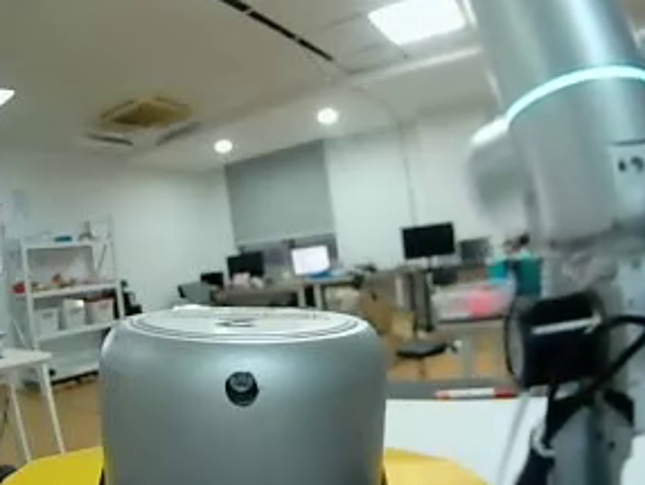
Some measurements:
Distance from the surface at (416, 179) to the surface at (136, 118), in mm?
~3036 mm
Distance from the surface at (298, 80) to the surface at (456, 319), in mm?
~3116 mm
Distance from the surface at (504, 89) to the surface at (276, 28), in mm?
~3221 mm
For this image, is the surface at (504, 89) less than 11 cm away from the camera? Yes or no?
no
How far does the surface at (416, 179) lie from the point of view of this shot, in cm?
~523.1 cm
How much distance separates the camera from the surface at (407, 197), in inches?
~207.7 in
